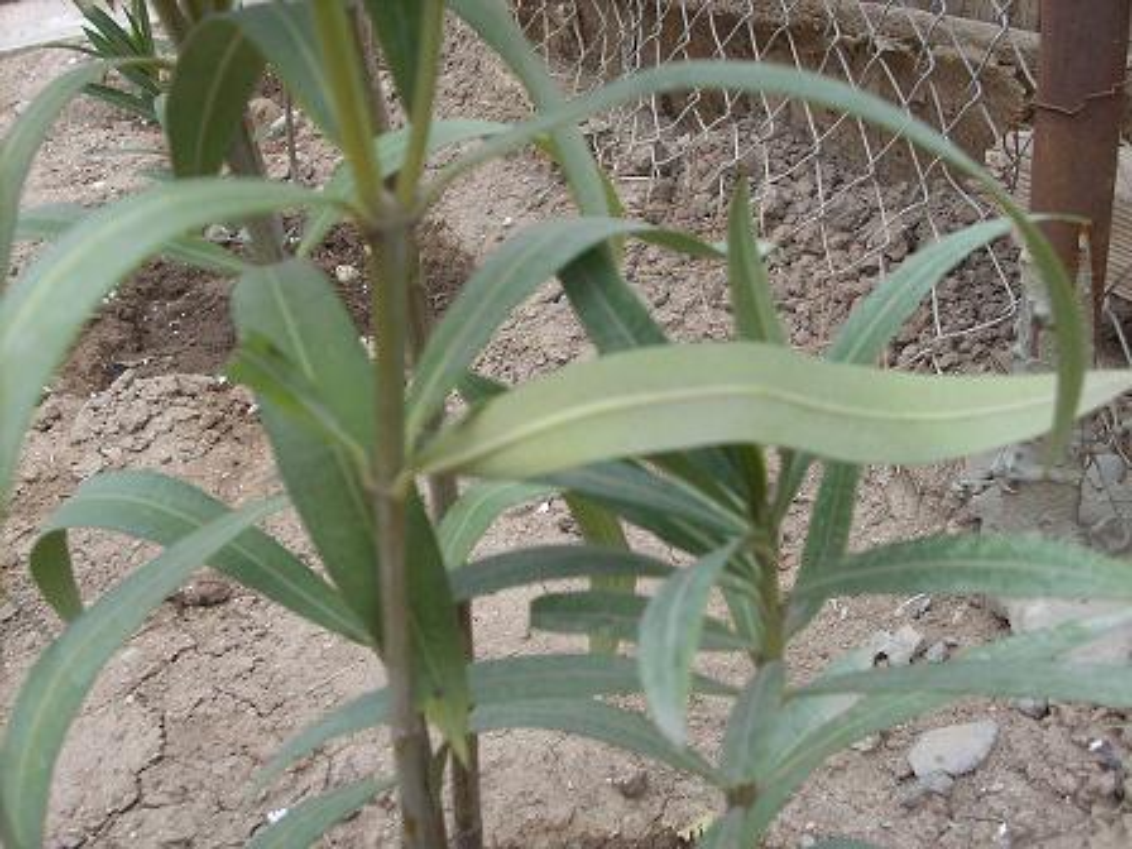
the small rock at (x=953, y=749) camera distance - 45.0 inches
